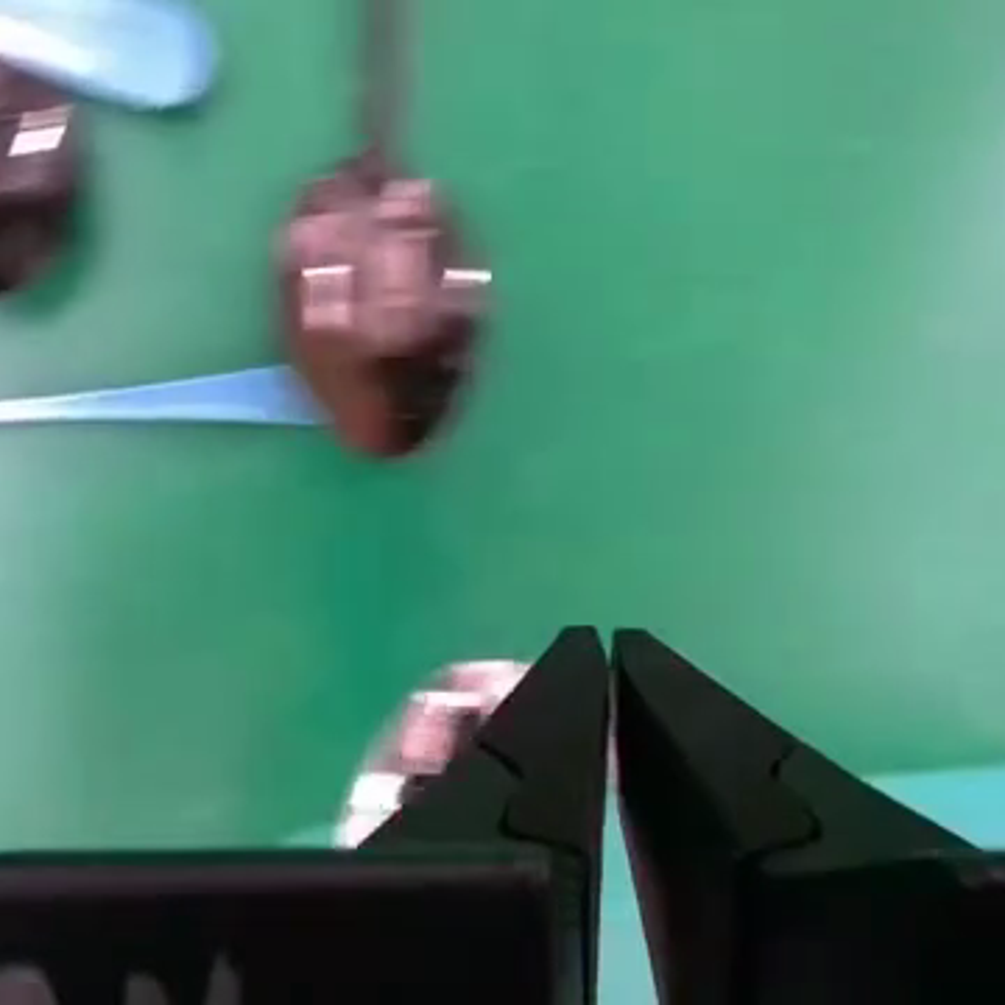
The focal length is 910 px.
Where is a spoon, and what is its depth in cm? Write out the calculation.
Location: (381, 280)
Edges: (278, 263), (445, 207)
Span in pixels = √((445 − 278)² + (263 − 207)²) = 176 px
Actual span ≈ 3.5 cm
Distance from the camera = focal length × actual span ÷ span in pixels = 910 × 3.5 ÷ 176 = 18.1 cm
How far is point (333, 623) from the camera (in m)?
0.195
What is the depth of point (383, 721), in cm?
20.0
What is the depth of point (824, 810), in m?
0.063
